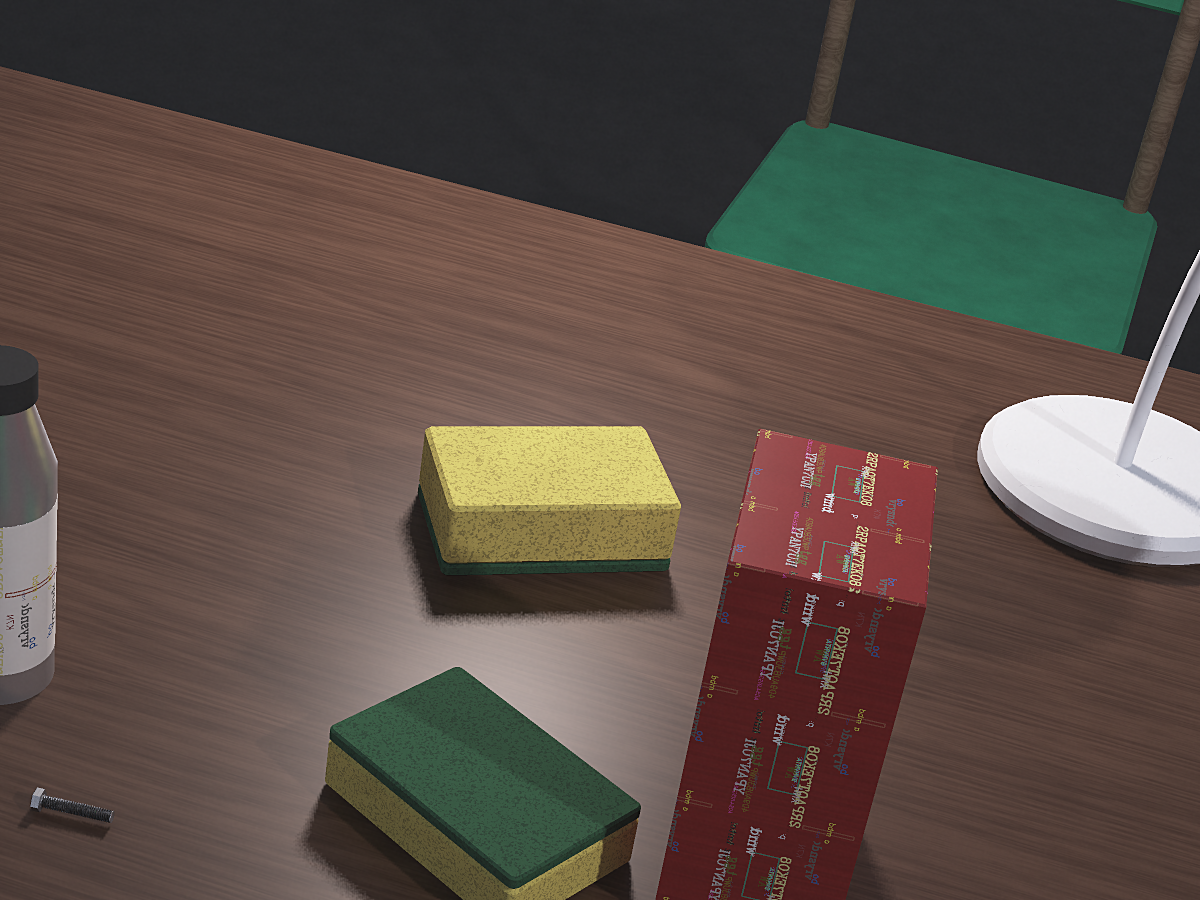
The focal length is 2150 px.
Estimate the true distance between the sponge at pixel (481,792) and the spot at pixel (744,545).
A. 0.051 m B. 0.156 m C. 0.089 m
Answer: B.
Please report the distance between the lens and the bolt at pixel (68,806).
A. 0.807 m B. 0.371 m
Answer: A.
I need to know which is nearer the camera, the sponge at pixel (481,792) or the spot at pixel (1155,509).
A. the spot at pixel (1155,509) B. the sponge at pixel (481,792)
Answer: B.
Quick one: depth of the box at pixel (802,673)?
A. 0.345 m B. 0.742 m
Answer: B.
what is distance of the spot at pixel (744,545) to the camera
A. 1.139 m B. 0.734 m
Answer: B.
What's the length of the vector from the bolt at pixel (68,806) to the spot at pixel (797,345)?
A. 0.551 m B. 0.322 m
Answer: A.
Is the spot at pixel (797,345) nearer to the point the photo was taken from than the spot at pixel (889,788)?
A. No B. Yes
Answer: A.
